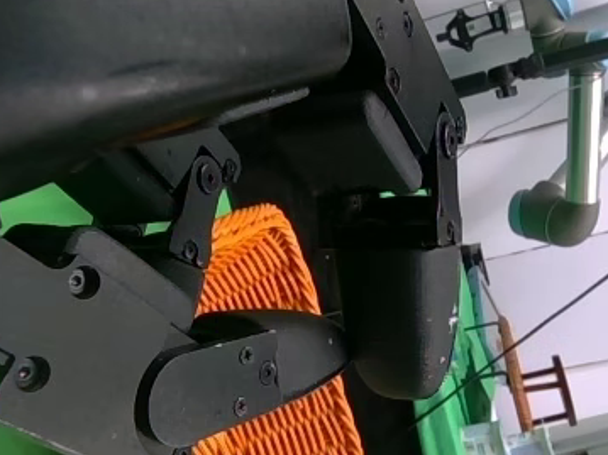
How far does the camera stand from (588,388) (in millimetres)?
1912

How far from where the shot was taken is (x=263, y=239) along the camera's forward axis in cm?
42.9

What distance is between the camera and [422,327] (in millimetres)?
134

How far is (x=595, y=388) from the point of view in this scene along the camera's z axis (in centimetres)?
190.6

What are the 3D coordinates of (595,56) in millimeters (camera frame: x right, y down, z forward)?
(335, -197, 745)

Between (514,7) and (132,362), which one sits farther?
(514,7)

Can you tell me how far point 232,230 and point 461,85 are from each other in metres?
0.503

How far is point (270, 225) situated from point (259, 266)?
0.042 metres

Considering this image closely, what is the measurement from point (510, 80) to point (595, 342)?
1.379m

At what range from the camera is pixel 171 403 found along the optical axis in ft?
0.323

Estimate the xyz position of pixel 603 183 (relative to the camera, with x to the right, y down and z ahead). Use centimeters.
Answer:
(85.8, -12.7, 184.1)

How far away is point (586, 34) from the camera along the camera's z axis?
1.261 metres

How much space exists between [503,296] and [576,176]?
28.31 inches

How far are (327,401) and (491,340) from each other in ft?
2.938

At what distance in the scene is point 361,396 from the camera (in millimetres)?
872

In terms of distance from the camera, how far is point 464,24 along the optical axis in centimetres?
134.0

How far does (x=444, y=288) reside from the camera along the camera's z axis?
0.445 ft

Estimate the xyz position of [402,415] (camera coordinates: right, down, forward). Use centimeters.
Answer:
(13.1, 25.1, 87.4)

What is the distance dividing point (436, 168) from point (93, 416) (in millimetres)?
76
